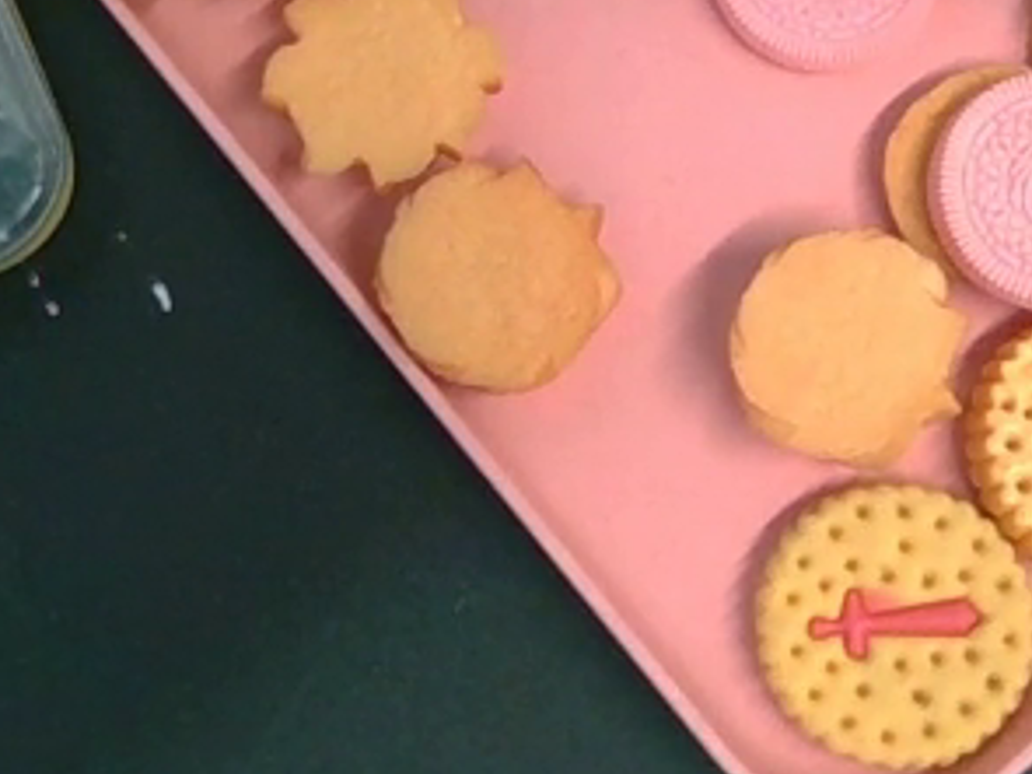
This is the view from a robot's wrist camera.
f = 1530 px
### Is a right pan the correct fix for the orange cookie at x=851, y=330 being off-centre?
yes

### Suppose the orange cookie at x=851, y=330 and a cup placed at the exact middle of the image trade positions. Which way does the orange cookie at x=851, y=330 travel, right or left?
left

